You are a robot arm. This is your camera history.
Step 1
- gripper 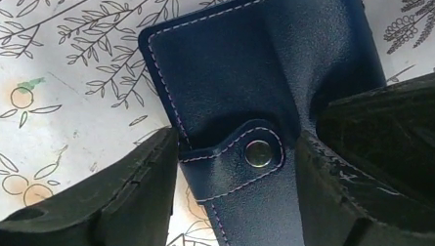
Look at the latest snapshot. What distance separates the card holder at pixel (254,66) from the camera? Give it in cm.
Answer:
14
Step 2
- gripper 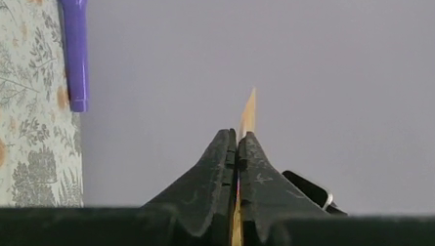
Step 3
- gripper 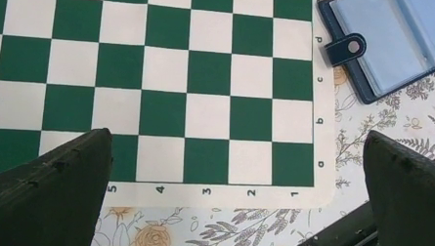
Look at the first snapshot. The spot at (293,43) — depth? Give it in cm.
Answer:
14
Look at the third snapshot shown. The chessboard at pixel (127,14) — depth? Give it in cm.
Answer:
35
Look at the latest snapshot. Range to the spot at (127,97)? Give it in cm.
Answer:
34
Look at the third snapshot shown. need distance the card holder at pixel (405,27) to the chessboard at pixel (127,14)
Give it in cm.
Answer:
25
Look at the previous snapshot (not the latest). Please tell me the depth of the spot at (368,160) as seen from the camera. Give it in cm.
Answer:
82
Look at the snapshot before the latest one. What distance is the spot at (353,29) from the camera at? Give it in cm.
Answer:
85
